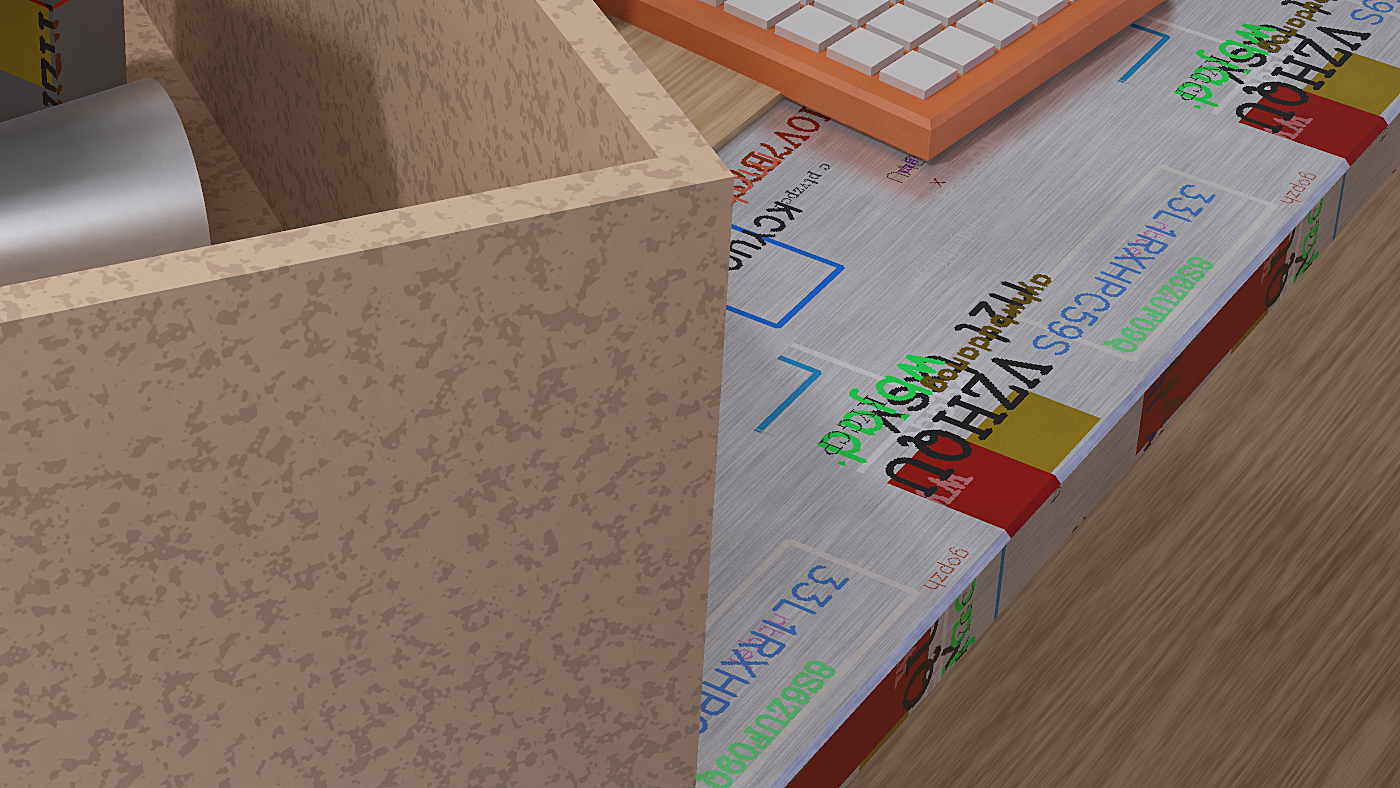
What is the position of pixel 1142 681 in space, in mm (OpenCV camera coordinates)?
(241, 156, 2178)

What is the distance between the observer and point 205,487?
0.803m

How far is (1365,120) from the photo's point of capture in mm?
1175

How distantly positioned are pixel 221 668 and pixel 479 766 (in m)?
0.074

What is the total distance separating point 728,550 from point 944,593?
0.180 feet

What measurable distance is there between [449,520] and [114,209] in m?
0.204

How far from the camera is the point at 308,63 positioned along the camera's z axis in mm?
1036

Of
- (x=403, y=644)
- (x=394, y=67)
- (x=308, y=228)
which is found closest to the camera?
(x=308, y=228)

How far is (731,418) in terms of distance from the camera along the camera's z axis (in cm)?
103.9

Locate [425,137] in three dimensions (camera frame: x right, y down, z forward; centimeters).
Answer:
(-6.6, -6.1, 95.8)

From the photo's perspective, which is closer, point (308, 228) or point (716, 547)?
point (308, 228)

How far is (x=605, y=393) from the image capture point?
0.832 metres

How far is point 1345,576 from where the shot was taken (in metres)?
2.262

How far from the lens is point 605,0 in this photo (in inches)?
47.11

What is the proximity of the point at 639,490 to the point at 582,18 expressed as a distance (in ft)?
0.337

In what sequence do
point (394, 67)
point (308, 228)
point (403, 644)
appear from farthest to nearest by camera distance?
point (394, 67) > point (403, 644) > point (308, 228)

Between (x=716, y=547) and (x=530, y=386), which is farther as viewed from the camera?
(x=716, y=547)

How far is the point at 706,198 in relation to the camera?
814mm

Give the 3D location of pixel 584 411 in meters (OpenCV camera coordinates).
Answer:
(-0.024, 0.004, 0.833)

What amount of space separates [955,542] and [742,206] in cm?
15.8

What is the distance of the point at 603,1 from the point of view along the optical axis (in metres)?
1.197

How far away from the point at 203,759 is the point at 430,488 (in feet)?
0.253

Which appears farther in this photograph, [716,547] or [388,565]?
[716,547]
